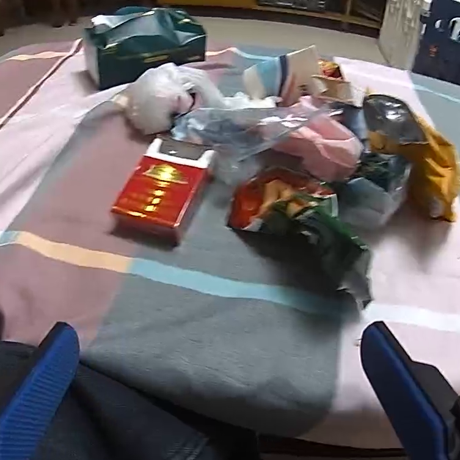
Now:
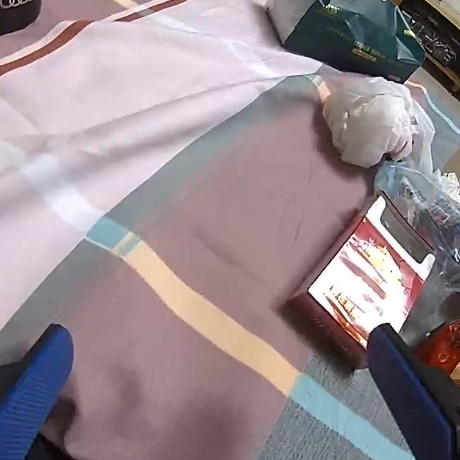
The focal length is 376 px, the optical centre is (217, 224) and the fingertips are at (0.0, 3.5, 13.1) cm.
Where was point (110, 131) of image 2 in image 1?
out of view
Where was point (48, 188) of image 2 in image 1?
out of view
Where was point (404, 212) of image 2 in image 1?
[191, 138]
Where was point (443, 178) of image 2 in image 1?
[231, 100]
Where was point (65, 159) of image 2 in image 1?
out of view
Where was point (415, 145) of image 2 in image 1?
[198, 94]
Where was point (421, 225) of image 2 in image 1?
[204, 138]
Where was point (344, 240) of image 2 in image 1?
[134, 174]
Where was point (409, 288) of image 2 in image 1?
[192, 177]
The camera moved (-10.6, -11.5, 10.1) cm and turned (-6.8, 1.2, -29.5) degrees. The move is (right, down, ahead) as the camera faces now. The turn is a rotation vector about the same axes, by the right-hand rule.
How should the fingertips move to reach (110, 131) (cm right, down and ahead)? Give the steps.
Same point in image 1: out of view, so can't triangulate
Estimated depth ≈ 17.9 cm
Right of the camera ≈ -5.3 cm
Down from the camera ≈ -4.6 cm
Offset = (right, down, depth) - fingertips = (-5.3, -4.6, 17.9) - (0.0, 3.5, 13.1) = (-5.3, -8.1, 4.8) cm
Between the fingers? no
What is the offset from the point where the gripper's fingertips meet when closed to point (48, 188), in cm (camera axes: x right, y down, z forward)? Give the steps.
Same point in image 1: out of view, so can't triangulate
Estimated depth ≈ 16.1 cm
Right of the camera ≈ -7.8 cm
Down from the camera ≈ -1.6 cm
Offset = (right, down, depth) - fingertips = (-7.8, -1.6, 16.1) - (0.0, 3.5, 13.1) = (-7.8, -5.1, 3.0) cm
Between the fingers? no
